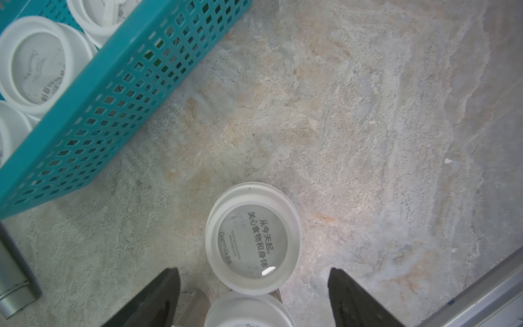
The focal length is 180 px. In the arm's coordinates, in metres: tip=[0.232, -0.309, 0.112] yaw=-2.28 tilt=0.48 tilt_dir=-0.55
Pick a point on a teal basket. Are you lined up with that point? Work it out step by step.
Teal basket: pixel (171, 32)
Where the gripper would land: (258, 250)
Offset right in the image ≈ -0.063 m
Offset up in the image ≈ 0.146 m
Image right, in the arm's axes = (cos(yaw), sin(yaw)) = (cos(-2.28), sin(-2.28)) = (-0.651, -0.759)
Image up, in the arm's axes = (-sin(yaw), cos(yaw)) = (0.759, -0.651)
Move = offset right * image right + offset up * image up = -0.063 * (-0.651, -0.759) + 0.146 * (0.759, -0.651) = (0.152, -0.047) m
Goal = tip + move = (0.232, -0.309) + (0.152, -0.047) = (0.384, -0.356) m
Length of the move = sqrt(0.152^2 + (-0.047)^2) = 0.159 m
Lined up (within 0.02 m)? 0.159 >= 0.02, so no
